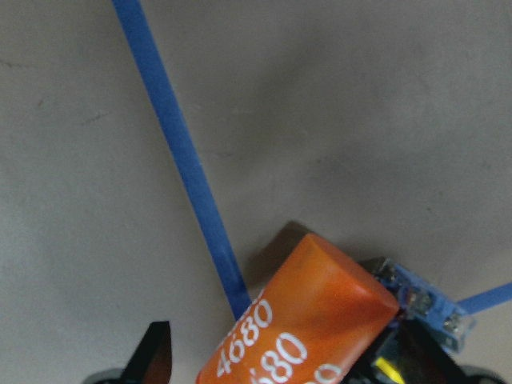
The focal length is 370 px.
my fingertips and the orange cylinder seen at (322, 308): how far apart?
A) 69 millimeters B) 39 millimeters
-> B
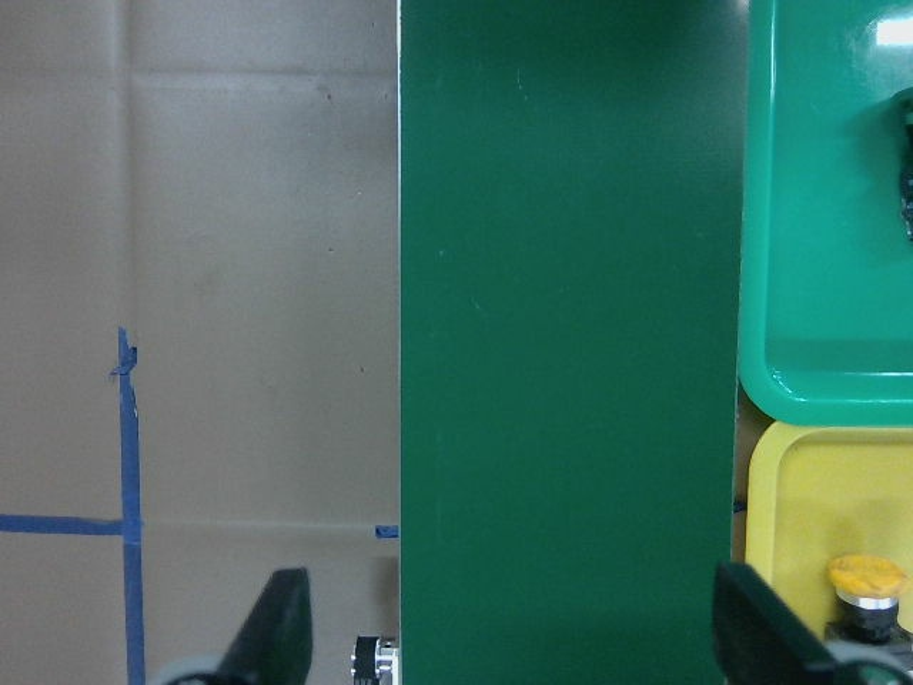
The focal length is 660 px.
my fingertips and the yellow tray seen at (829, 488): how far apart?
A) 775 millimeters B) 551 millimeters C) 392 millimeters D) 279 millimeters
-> D
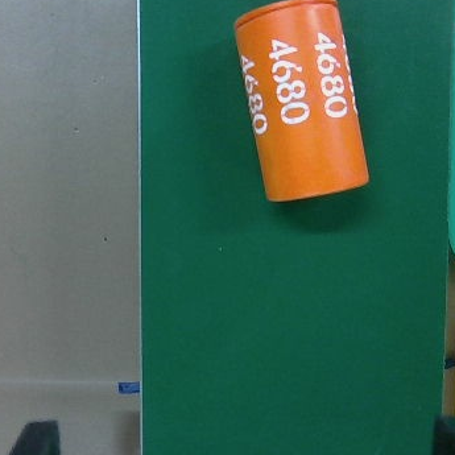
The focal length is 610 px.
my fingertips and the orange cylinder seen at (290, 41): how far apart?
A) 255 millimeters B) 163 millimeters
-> B
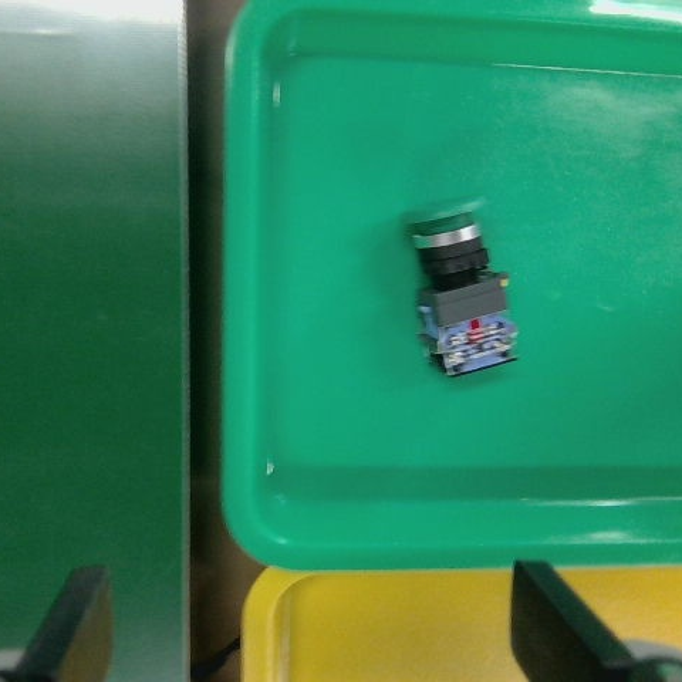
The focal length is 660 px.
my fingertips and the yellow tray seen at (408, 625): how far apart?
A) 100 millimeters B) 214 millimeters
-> B
